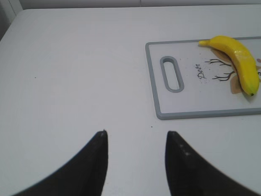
Question: i need the depth for the board at pixel (199, 111)
Report lengths in inches.
Answer: 15.6 inches

Question: I want to know how far the slot handle at pixel (172, 73) is from the camera. Report lengths in inches.
Answer: 18.1 inches

Question: Which is the more distant of pixel (73, 37) and pixel (107, 9)?
Answer: pixel (107, 9)

Question: Which of pixel (155, 64) and pixel (160, 171) is at the front, depth-wise?
Answer: pixel (160, 171)

Question: what is distance of pixel (120, 41) to the camera
Report lengths in inches.
Answer: 21.4 inches

Question: For this image, determine the depth of pixel (237, 143). Report lengths in inches.
Answer: 14.2 inches

Question: Along the viewing direction, how far away is pixel (148, 165)? Report lengths in inches.
Answer: 13.4 inches

